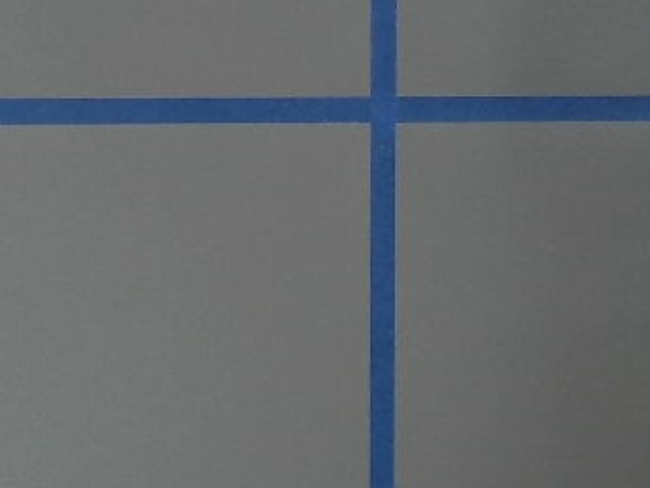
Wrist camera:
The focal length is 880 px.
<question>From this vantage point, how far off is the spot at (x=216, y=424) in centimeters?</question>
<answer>Approx. 34.9 centimetres</answer>
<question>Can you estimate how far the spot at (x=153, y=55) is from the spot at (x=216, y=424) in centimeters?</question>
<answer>Approx. 14.8 centimetres</answer>
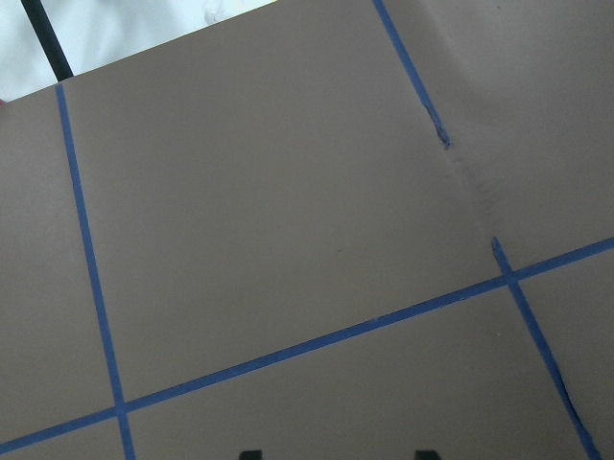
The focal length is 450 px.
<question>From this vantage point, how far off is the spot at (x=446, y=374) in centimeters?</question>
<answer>Approx. 41.0 centimetres</answer>
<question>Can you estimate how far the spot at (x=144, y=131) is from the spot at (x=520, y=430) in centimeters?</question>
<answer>Approx. 49.3 centimetres</answer>
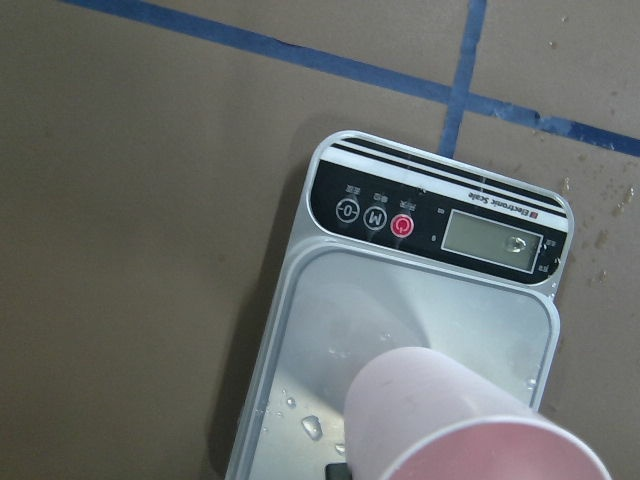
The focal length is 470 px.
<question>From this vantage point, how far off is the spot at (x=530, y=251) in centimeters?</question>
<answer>Approx. 24.8 centimetres</answer>
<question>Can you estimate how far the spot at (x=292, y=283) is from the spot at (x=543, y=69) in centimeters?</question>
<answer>Approx. 18.7 centimetres</answer>
